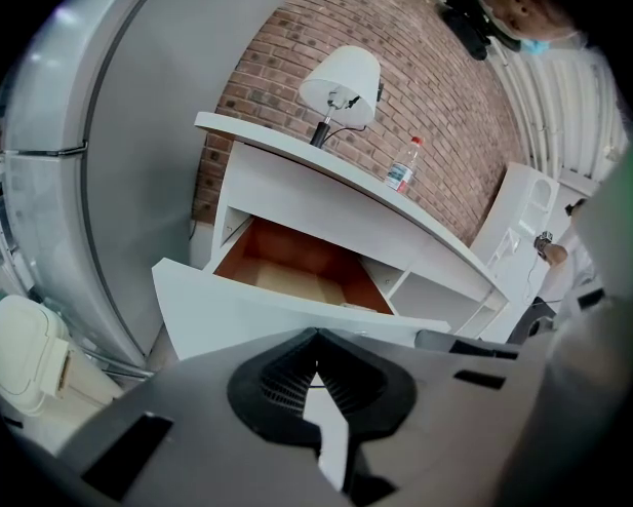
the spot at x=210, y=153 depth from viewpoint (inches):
20.7
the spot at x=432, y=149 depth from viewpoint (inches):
27.7
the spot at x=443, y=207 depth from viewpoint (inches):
37.1
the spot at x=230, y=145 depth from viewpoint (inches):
20.9
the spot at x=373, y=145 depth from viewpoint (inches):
25.7
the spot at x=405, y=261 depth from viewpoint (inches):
9.8
